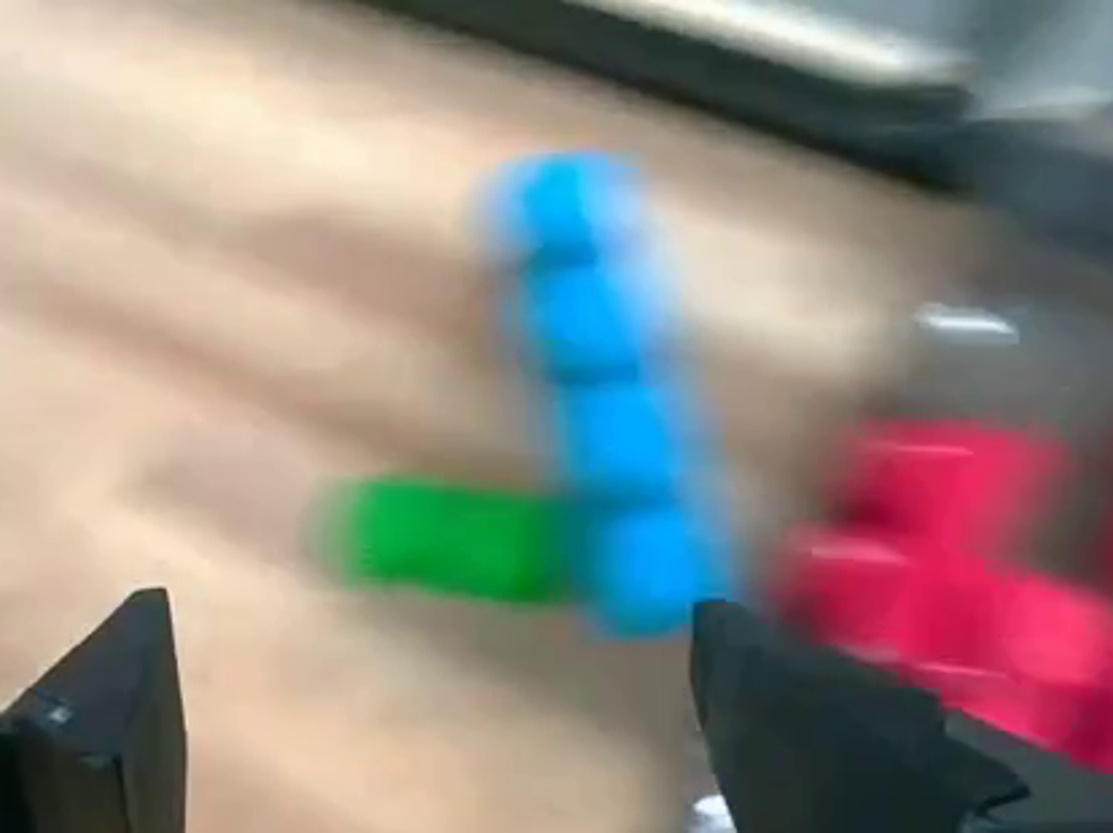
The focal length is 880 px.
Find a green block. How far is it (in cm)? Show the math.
Location: (452, 538)
Opposite edges: (448, 593), (464, 486)
Size in pixels = √((464 - 448)² + (593 - 486)²) = 108 px
Physical size ≈ 3.0 cm
Distance = focal length · physical size / size in pixels = 880 · 3.0 / 108 = 24.4 cm
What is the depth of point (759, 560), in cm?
25.0
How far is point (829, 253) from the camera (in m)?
0.26
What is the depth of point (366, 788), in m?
0.26
